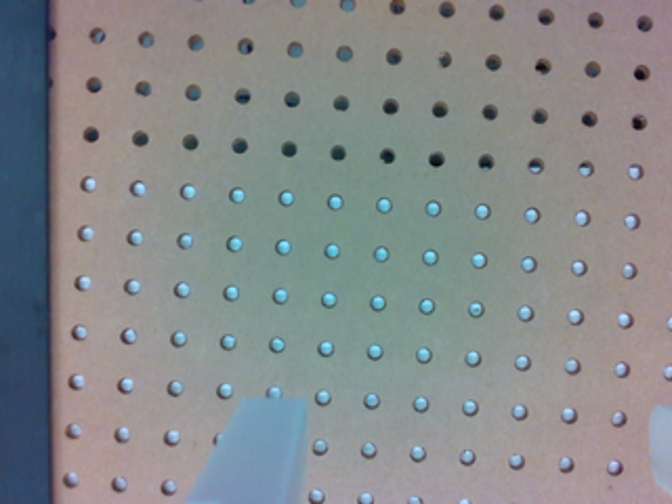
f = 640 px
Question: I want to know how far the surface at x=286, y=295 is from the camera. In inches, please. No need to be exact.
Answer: 13in

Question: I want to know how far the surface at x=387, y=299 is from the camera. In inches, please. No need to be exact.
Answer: 13in

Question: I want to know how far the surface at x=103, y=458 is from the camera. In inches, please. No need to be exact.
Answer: 13in

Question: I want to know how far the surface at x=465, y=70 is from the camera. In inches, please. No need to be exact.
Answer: 13in

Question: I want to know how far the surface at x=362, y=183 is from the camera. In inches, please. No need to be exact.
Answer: 13in

